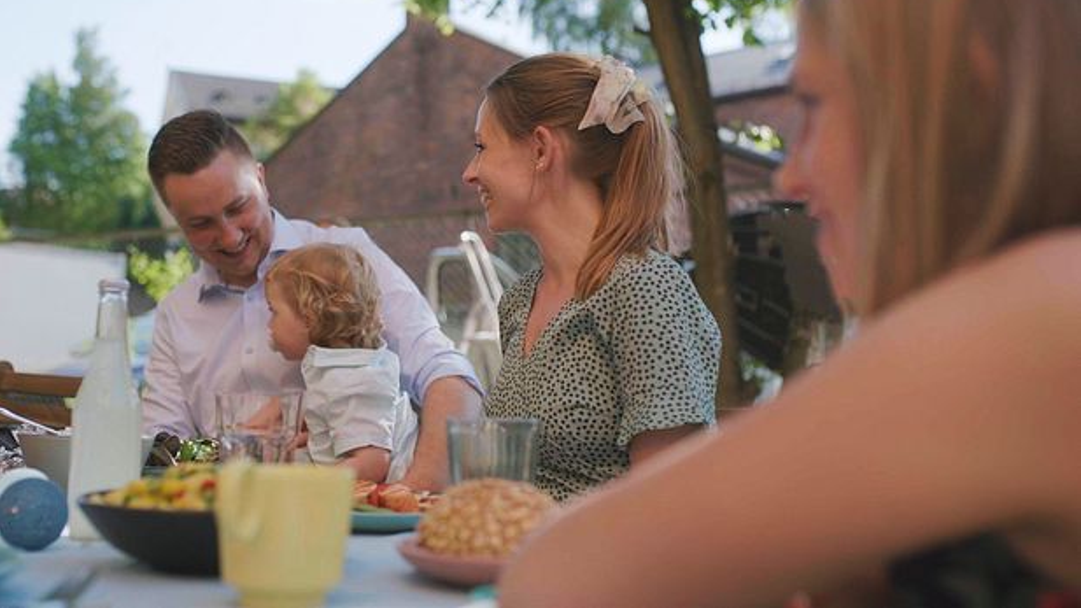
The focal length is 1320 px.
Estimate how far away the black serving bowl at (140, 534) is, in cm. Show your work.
Endpoints: (81, 510), (217, 533)
Physical size ≈ 14.6 cm
Size in the image = sqrt((217 - 81)^2 + (533 - 510)^2) = 138 px
Depth = focal length * physical size / size in the image = 1320 * 14.6 / 138 = 139.7 cm
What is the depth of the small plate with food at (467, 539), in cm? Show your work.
Endpoints: (516, 481), (432, 579)
Physical size ≈ 13.5 cm
Size in the image = sqrt((516 - 432)^2 + (579 - 481)^2) = 129 px
Depth = focal length * physical size / size in the image = 1320 * 13.5 / 129 = 138.1 cm
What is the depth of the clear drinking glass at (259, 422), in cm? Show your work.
Endpoints: (216, 422), (301, 422)
Physical size ≈ 10.8 cm
Size in the image = 301 - 216 = 85 px
Depth = focal length * physical size / size in the image = 1320 * 10.8 / 85 = 167.7 cm
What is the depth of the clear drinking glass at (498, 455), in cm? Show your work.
Endpoints: (447, 450), (536, 450)
Physical size ≈ 10.1 cm
Size in the image = 536 - 447 = 89 px
Depth = focal length * physical size / size in the image = 1320 * 10.1 / 89 = 149.8 cm
